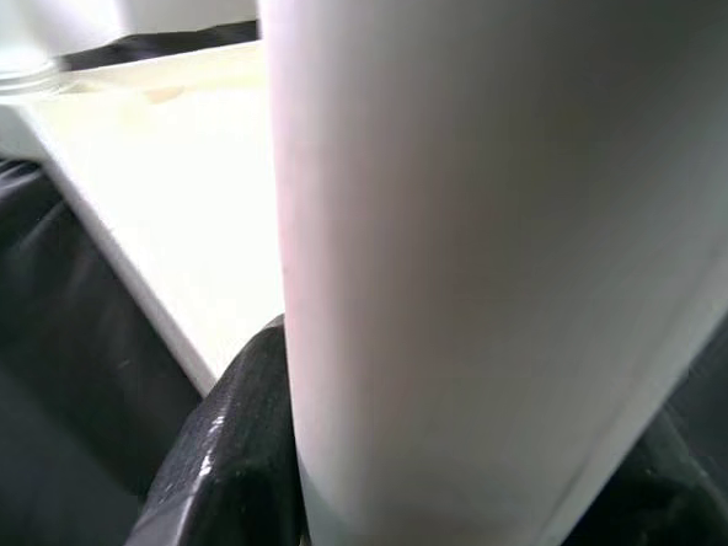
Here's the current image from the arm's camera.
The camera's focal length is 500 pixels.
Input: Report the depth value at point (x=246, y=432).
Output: approx. 6 centimetres
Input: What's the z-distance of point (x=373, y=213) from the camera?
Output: approx. 5 centimetres
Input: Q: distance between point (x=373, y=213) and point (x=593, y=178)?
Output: approx. 2 centimetres
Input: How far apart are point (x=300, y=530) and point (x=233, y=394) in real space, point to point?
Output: approx. 2 centimetres
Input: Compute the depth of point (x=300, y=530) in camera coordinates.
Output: approx. 7 centimetres
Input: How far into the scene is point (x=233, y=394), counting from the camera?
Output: approx. 6 centimetres
